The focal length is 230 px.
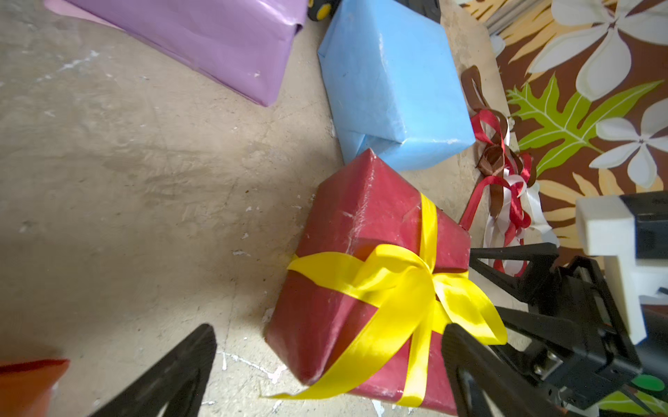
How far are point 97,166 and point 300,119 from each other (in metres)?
0.152

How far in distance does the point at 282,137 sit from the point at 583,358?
0.872 ft

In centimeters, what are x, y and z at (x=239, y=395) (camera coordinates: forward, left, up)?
(15.9, 6.3, -12.0)

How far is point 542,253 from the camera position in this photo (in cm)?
22.2

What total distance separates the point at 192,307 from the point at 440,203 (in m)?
0.312

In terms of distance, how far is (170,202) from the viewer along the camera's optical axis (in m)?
0.157

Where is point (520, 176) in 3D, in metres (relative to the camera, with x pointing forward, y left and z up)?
(0.457, -0.368, 0.056)

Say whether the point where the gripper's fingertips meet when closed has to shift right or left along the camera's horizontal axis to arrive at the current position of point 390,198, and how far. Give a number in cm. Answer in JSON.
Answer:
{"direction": "right", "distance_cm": 4.0}

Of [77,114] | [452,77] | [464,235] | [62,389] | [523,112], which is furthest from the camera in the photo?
[523,112]

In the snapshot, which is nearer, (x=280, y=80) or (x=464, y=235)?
(x=280, y=80)

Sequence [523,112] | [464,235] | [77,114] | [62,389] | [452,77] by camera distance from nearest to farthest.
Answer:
[62,389] → [77,114] → [464,235] → [452,77] → [523,112]

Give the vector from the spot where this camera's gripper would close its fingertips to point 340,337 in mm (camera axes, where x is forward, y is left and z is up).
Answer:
(25, -4, -13)

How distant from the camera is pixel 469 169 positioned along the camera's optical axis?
400 mm

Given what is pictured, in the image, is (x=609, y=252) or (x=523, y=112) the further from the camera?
(x=523, y=112)

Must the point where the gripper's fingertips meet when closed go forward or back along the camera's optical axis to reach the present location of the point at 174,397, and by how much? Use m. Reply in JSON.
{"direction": "back", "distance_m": 0.022}

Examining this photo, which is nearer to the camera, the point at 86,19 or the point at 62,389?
the point at 62,389

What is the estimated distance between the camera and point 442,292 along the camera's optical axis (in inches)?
6.39

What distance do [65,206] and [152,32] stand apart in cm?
11.4

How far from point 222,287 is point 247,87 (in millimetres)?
144

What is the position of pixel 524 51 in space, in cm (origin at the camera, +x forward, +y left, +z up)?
(60.1, -49.5, 37.5)

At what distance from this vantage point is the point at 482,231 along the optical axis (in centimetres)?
38.5

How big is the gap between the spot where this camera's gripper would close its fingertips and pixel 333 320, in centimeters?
2.7

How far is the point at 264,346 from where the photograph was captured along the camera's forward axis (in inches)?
6.81

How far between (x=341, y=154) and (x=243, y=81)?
11.1 centimetres

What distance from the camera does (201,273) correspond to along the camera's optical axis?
160mm

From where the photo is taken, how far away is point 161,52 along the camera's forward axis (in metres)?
0.172

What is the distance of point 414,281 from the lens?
0.472ft
